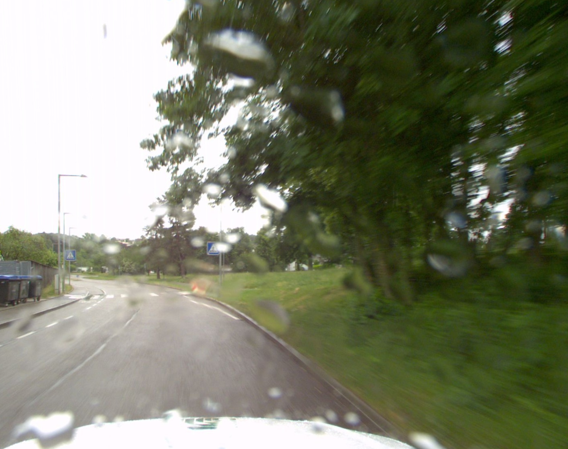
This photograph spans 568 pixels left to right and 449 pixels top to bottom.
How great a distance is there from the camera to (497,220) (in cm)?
1017

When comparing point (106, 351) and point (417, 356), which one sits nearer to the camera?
point (417, 356)

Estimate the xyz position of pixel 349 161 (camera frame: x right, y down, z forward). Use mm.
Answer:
(1235, -1255, 8812)

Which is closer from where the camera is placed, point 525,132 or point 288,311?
point 525,132

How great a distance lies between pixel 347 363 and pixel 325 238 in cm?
3378

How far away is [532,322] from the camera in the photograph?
200 inches

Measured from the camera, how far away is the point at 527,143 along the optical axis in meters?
5.69

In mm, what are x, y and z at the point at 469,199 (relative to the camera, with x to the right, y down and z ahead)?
(4076, -506, 10355)

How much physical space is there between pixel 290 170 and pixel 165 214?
197ft

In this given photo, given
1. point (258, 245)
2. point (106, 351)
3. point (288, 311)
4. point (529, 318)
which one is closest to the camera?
point (529, 318)

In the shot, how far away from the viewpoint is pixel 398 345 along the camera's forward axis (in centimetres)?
676

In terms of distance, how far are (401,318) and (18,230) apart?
3219 centimetres

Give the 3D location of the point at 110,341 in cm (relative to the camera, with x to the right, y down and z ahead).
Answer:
(-377, 249, 778)

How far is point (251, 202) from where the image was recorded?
11333 mm

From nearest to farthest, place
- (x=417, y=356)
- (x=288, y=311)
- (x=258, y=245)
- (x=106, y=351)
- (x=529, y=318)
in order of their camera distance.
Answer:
(x=529, y=318)
(x=417, y=356)
(x=106, y=351)
(x=288, y=311)
(x=258, y=245)

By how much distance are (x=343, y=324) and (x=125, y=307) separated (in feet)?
37.9

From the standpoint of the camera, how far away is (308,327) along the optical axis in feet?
30.0

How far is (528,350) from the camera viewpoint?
4.66 meters

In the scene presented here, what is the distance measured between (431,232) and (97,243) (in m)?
25.3

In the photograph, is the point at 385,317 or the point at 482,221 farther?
the point at 482,221

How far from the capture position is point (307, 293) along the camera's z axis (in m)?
17.2

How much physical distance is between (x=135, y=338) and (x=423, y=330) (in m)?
5.76

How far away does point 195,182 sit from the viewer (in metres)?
10.8
